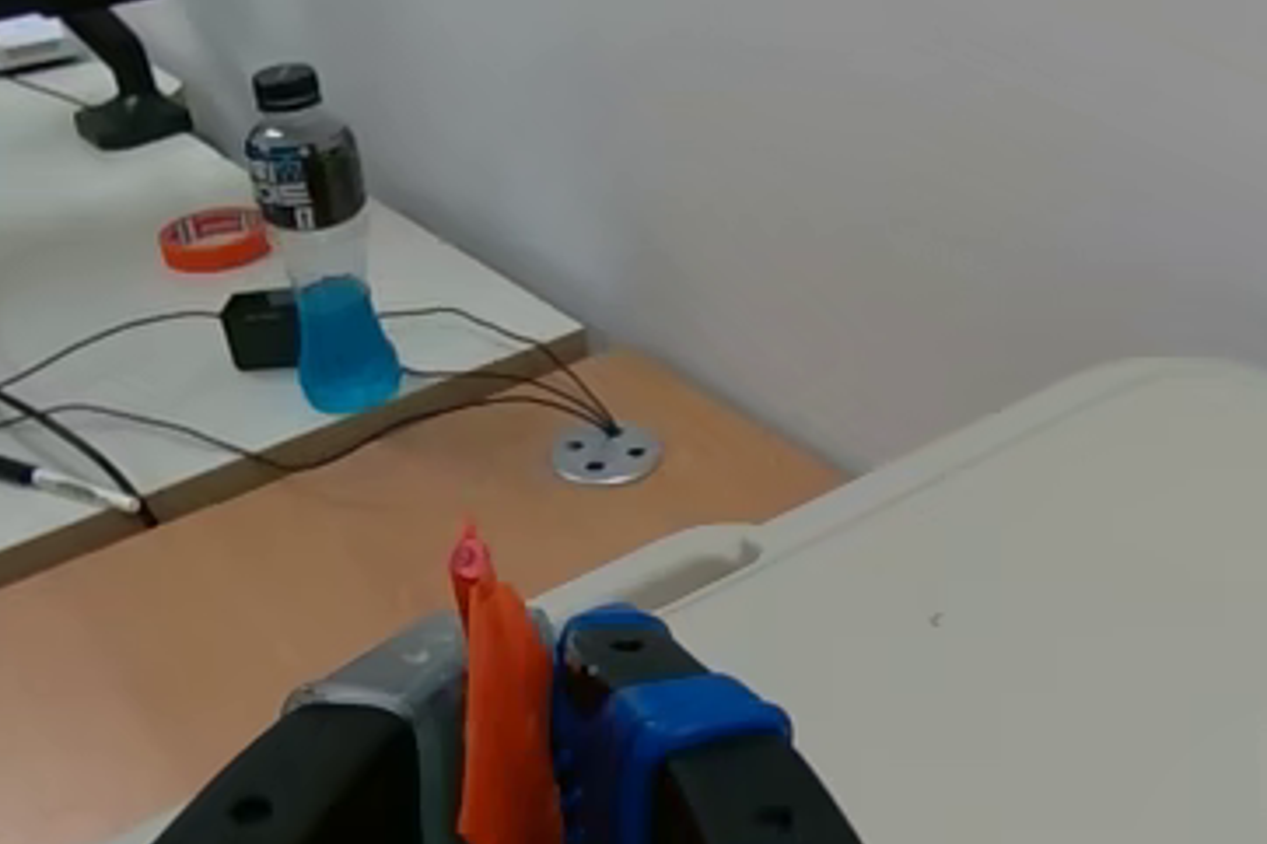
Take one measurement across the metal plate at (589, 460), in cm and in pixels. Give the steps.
True span ≈ 6.8 cm
Edge pixels: (554, 455), (659, 455)
Span in pixels = 659 − 554 = 105 px
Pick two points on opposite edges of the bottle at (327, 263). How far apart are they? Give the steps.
True span ≈ 22.0 cm
Edge pixels: (284, 68), (359, 406)
Span in pixels = √((359 − 284)² + (406 − 68)²) = 346 px
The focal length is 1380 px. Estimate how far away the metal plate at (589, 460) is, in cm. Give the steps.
Distance = focal length × true span / span in pixels = 1380 × 6.8 / 105 = 89.4 cm
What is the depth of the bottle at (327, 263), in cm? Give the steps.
Distance = focal length × true span / span in pixels = 1380 × 22.0 / 346 = 87.7 cm
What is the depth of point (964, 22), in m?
0.639
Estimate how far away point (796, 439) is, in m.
0.892
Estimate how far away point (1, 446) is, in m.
0.915
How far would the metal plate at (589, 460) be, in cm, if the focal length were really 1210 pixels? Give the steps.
Distance = focal length × true span / span in pixels = 1210 × 6.8 / 105 = 78.4 cm
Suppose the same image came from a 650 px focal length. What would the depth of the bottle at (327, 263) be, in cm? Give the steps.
Distance = focal length × true span / span in pixels = 650 × 22.0 / 346 = 41.3 cm
